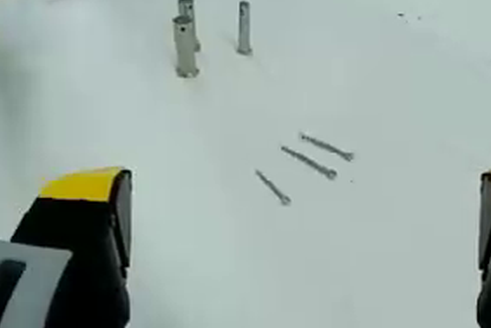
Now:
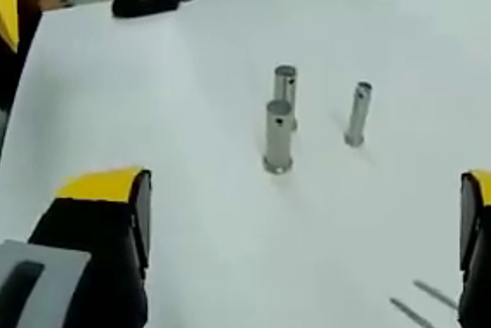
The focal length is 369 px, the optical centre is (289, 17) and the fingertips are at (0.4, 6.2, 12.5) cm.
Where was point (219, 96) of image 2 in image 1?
[142, 45]
